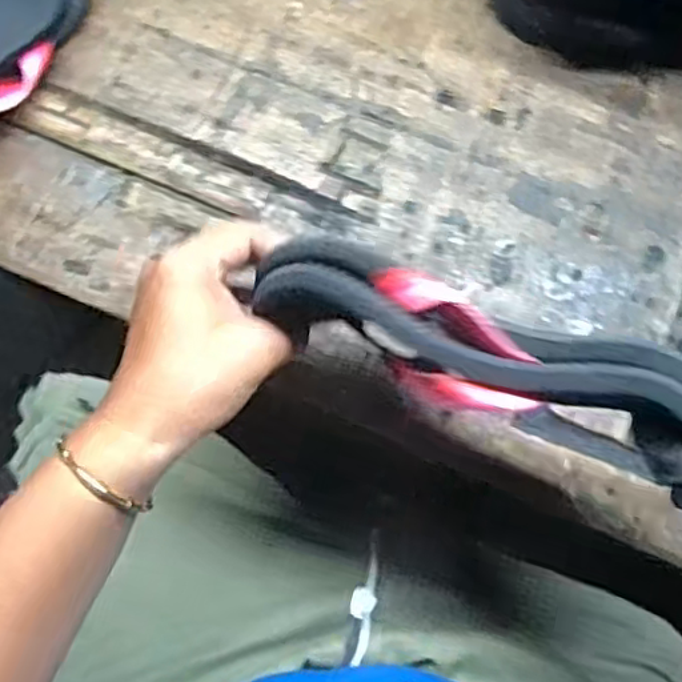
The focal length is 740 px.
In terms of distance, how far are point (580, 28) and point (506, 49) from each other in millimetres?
58

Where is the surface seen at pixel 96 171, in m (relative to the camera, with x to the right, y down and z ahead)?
(-0.177, -0.125, 0.544)

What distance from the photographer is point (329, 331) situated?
0.516m

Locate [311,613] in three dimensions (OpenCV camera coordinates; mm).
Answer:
(-19, 185, 527)

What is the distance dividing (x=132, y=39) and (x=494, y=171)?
0.965ft

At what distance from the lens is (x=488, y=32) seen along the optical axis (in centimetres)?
56.9

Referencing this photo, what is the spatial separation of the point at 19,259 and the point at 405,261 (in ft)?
0.894

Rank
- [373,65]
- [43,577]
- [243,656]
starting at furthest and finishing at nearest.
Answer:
[373,65] → [243,656] → [43,577]

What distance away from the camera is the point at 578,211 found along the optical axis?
535mm

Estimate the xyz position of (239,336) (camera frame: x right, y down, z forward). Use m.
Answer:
(-0.051, -0.004, 0.383)

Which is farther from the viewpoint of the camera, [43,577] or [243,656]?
[243,656]

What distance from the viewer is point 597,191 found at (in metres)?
0.539

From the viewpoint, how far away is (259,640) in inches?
20.13

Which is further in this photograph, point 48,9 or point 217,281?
point 48,9

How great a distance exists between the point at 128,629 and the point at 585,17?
0.533 m

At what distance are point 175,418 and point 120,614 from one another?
0.662 ft

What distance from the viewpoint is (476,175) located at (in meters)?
0.544

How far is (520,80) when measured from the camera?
554 mm

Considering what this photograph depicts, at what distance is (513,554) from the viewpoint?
1.822 ft

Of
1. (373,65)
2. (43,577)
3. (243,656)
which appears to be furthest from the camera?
(373,65)

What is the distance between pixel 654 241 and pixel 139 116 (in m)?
0.391

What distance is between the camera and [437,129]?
21.60 inches

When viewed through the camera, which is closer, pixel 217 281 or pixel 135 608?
pixel 217 281
